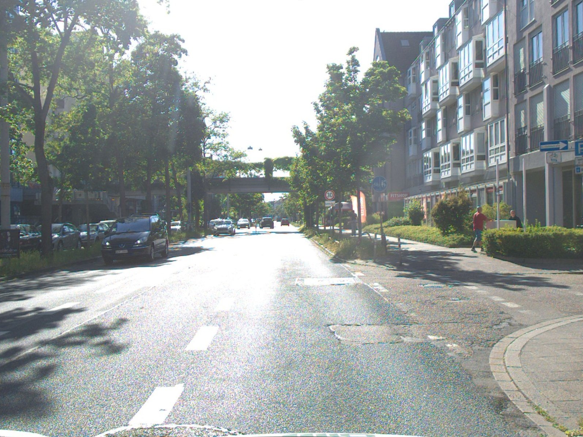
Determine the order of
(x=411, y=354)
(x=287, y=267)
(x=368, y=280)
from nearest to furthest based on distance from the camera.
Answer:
(x=411, y=354) → (x=368, y=280) → (x=287, y=267)

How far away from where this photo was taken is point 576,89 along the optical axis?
22.9m

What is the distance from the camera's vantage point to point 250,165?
75753 mm

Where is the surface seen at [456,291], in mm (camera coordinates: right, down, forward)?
(3180, 1344, 11285)

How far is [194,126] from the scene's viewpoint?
39068 millimetres

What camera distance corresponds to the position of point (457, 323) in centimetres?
828

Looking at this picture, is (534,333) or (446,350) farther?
(534,333)

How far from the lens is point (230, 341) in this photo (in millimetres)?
7196

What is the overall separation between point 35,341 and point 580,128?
2153cm

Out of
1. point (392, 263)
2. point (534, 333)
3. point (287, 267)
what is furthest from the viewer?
point (392, 263)

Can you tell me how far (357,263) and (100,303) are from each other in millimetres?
10940

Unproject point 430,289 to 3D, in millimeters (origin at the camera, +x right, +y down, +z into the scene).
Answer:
(2758, 1332, 11604)

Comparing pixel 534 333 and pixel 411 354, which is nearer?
pixel 411 354

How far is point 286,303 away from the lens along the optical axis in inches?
402

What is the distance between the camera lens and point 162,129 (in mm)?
38803

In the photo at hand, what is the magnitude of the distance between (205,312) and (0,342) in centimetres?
300

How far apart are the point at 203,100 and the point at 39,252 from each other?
27.8 m

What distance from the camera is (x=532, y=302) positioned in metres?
9.97

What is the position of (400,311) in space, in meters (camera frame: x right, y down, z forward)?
(1.69, 1.38, 9.13)

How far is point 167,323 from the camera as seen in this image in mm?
8460

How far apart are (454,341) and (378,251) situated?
15.1m

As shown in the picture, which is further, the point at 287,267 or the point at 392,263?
the point at 392,263

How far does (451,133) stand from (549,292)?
35.4m
